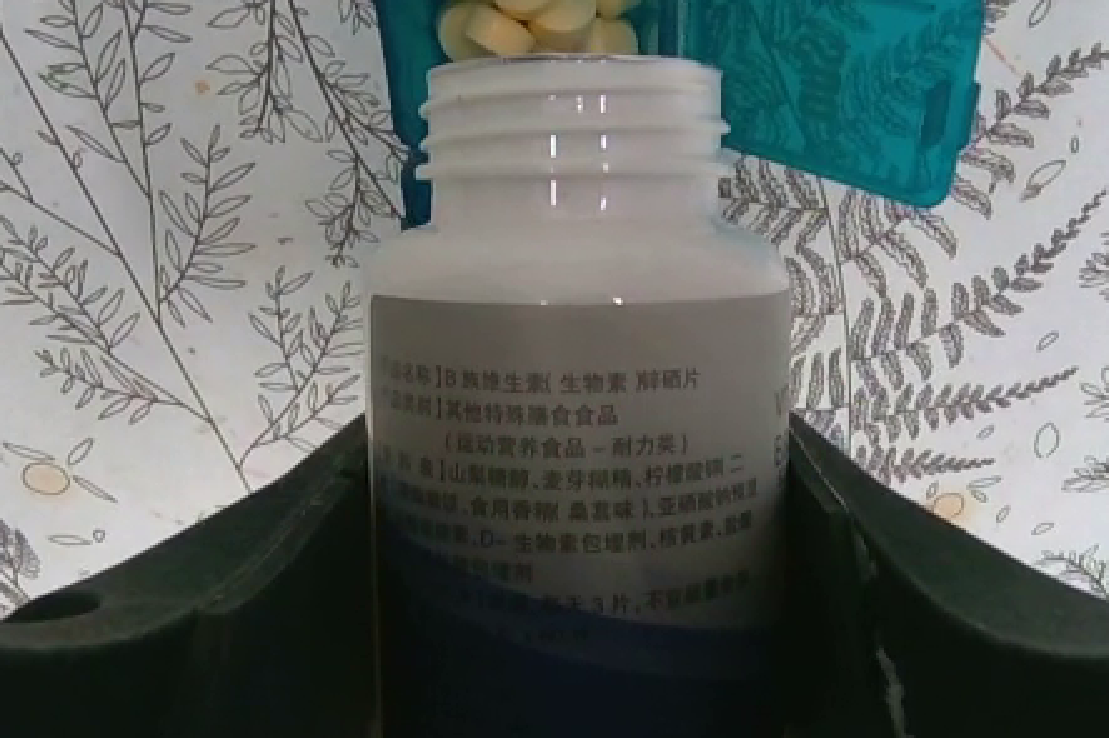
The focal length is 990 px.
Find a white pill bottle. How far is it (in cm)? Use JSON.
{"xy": [582, 336], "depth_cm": 9.5}
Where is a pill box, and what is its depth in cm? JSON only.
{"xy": [844, 58], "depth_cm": 11.7}
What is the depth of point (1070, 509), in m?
0.230
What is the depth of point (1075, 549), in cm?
23.9
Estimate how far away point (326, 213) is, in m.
0.169
